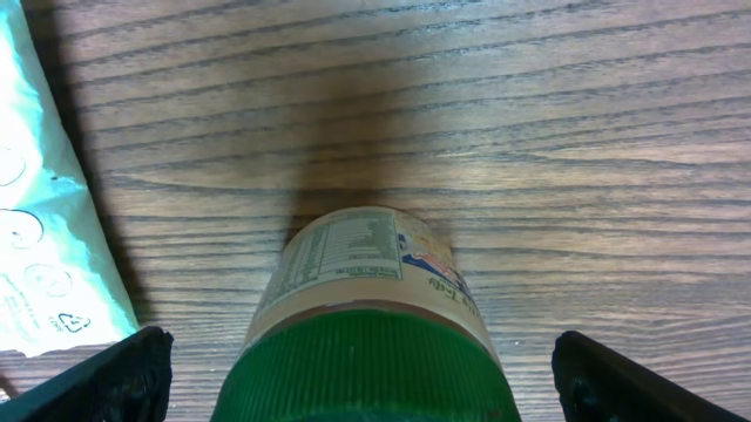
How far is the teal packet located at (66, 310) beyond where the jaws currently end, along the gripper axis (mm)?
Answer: ~24 millimeters
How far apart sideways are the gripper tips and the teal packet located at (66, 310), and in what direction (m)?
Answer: 0.098 meters to the left
